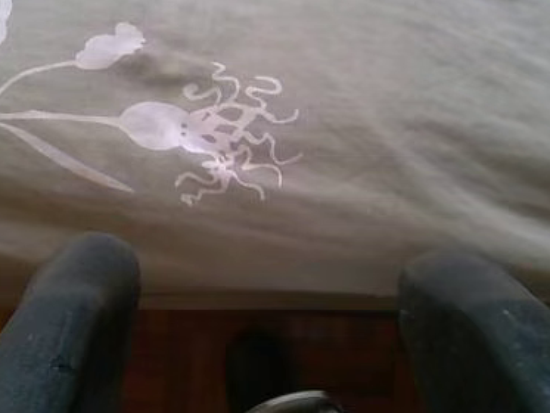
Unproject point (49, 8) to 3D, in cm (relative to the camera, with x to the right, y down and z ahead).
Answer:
(-9.8, -8.6, 25.6)

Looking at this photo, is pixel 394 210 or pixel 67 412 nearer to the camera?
pixel 67 412

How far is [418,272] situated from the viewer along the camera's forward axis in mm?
101

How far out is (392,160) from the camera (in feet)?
0.834

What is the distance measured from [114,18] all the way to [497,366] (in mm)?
232

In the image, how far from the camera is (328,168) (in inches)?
9.93

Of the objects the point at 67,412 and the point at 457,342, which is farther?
the point at 457,342

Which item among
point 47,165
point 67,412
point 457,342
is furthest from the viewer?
point 47,165

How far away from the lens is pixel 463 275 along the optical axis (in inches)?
3.52

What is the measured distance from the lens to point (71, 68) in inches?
9.94

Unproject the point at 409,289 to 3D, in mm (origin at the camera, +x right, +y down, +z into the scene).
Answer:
(22, 14, 102)

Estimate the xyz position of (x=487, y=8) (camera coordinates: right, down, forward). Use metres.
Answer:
(0.089, -0.084, 0.264)

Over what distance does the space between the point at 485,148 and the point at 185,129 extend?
0.126 m

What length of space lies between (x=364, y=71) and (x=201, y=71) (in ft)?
0.227

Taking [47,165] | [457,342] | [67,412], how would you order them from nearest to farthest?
[67,412] → [457,342] → [47,165]

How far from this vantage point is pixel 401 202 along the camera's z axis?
25.4 centimetres

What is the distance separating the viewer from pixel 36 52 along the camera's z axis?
0.253 m

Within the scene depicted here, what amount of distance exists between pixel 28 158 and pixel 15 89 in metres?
0.031

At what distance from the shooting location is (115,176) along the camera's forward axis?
0.249 meters

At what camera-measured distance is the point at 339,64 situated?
0.258 m

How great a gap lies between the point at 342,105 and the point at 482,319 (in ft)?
0.617

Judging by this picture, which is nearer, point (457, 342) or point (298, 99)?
point (457, 342)
